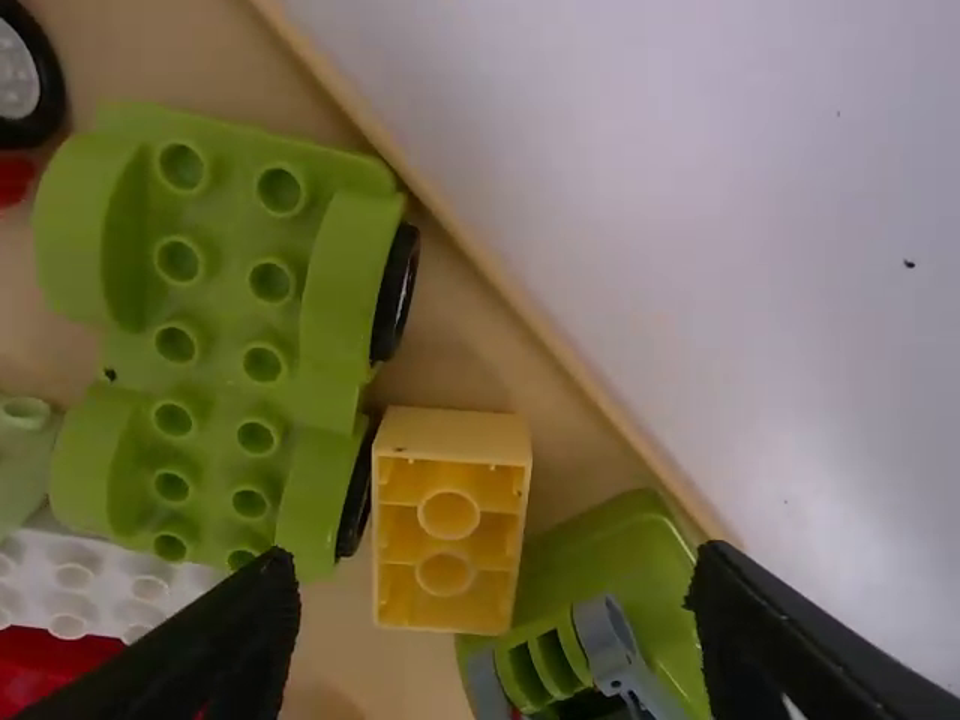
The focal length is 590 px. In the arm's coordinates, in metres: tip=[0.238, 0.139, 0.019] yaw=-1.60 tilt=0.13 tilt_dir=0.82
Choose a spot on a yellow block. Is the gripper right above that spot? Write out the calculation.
Yellow block: pixel (449, 516)
Spot straight below the gripper: (508, 483)
Gap right in the image ≈ -0.013 m
Gap up in the image ≈ -0.008 m
Image right, in the arm's axes = (cos(yaw), sin(yaw)) = (cos(-1.60), sin(-1.60)) = (-0.029, -1.000)
Image up, in the arm's axes = (-sin(yaw), cos(yaw)) = (1.000, -0.029)
Move = gap right · image right + gap up · image up = -0.013 · (-0.029, -1.000) + (-0.008) · (1.000, -0.029) = (-0.008, 0.013) m
Goal = tip + move = (0.238, 0.139) + (-0.008, 0.013) = (0.230, 0.152) m
Length of the move = √((-0.008)² + 0.013²) = 0.015 m
Lined up (within 0.02 m)? 0.015 < 0.02, so yes
